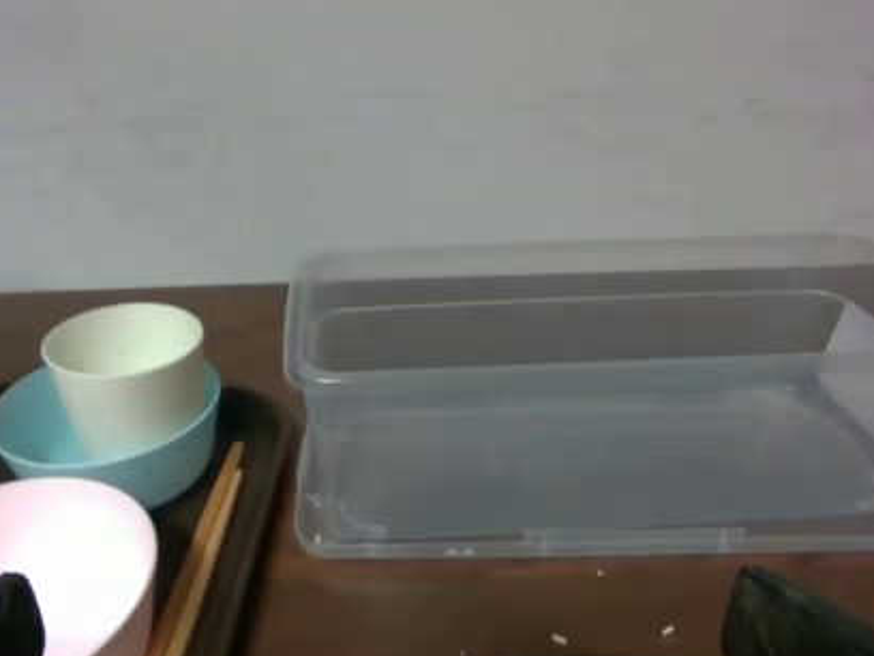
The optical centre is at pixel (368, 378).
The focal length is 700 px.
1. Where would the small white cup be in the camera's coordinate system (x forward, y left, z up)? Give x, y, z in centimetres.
(31.5, 11.2, -1.0)
